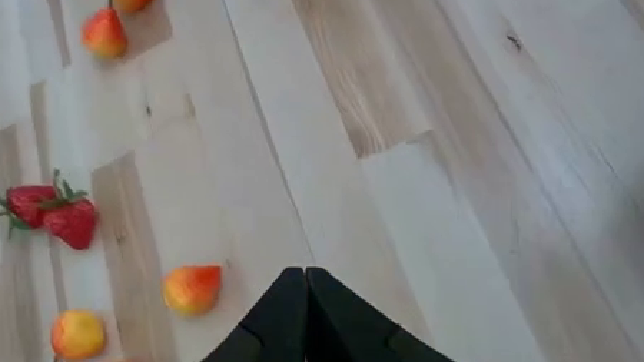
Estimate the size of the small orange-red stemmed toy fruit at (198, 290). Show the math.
Actual size: about 3.0 cm
Edge pixels: (163, 290), (218, 290)
Size in pixels = 218 - 163 = 55 px
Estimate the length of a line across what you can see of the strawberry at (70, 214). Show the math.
Actual size: about 3.4 cm
Edge pixels: (51, 201), (95, 231)
Size in pixels = sqrt((95 - 51)^2 + (231 - 201)^2) = 53 px
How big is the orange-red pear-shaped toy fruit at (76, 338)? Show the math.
Actual size: about 3.1 cm
Edge pixels: (68, 311), (83, 360)
Size in pixels = sqrt((83 - 68)^2 + (360 - 311)^2) = 51 px
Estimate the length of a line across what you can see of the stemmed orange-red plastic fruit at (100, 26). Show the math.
Actual size: about 2.8 cm
Edge pixels: (82, 31), (119, 21)
Size in pixels = sqrt((119 - 82)^2 + (31 - 21)^2) = 38 px
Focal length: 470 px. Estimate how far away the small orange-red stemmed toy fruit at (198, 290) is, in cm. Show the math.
Distance from the camera = focal length * actual size / size in pixels = 470 * 3.0 / 55 = 25.6 cm
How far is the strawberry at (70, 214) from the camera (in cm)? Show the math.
Distance from the camera = focal length * actual size / size in pixels = 470 * 3.4 / 53 = 30.2 cm
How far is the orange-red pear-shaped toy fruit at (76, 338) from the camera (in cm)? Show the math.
Distance from the camera = focal length * actual size / size in pixels = 470 * 3.1 / 51 = 28.6 cm
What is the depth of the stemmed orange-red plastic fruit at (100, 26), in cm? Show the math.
Distance from the camera = focal length * actual size / size in pixels = 470 * 2.8 / 38 = 34.6 cm
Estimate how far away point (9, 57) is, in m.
0.398
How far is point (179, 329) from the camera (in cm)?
28.1
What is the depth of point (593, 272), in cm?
21.7
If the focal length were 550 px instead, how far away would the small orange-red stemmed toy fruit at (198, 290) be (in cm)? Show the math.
Distance from the camera = focal length * actual size / size in pixels = 550 * 3.0 / 55 = 30.0 cm
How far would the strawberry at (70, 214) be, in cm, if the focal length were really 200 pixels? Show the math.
Distance from the camera = focal length * actual size / size in pixels = 200 * 3.4 / 53 = 12.8 cm
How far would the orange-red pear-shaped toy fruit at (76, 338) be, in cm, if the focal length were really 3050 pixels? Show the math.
Distance from the camera = focal length * actual size / size in pixels = 3050 * 3.1 / 51 = 185.4 cm
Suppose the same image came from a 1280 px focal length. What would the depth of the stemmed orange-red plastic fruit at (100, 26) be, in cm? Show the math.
Distance from the camera = focal length * actual size / size in pixels = 1280 * 2.8 / 38 = 94.3 cm
